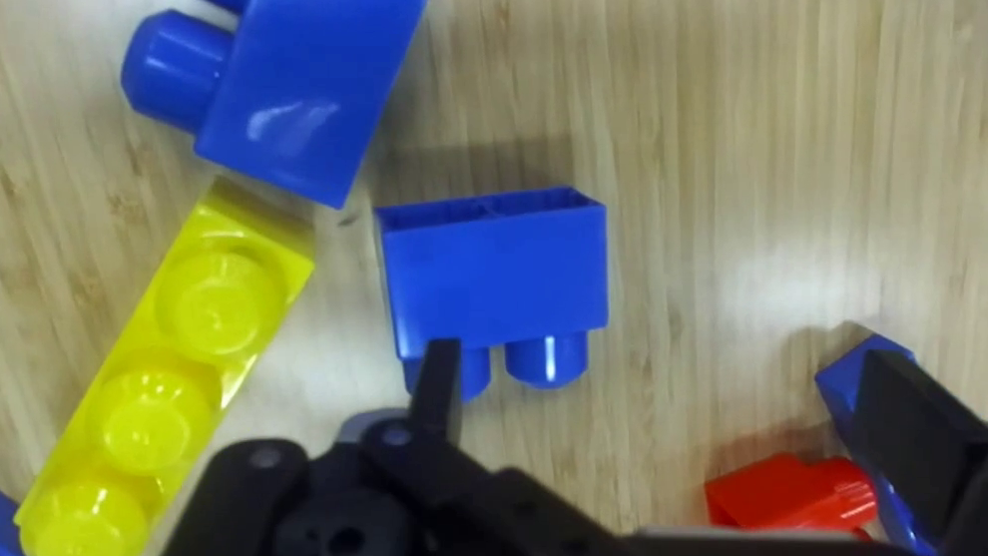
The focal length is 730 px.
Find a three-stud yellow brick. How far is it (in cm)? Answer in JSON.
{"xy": [158, 416], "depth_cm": 16.6}
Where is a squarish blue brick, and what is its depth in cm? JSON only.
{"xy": [498, 269], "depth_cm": 19.7}
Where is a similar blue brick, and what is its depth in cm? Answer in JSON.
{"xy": [312, 67], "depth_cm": 17.4}
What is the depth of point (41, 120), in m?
0.19
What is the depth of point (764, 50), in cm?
23.8
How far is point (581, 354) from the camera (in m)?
0.22
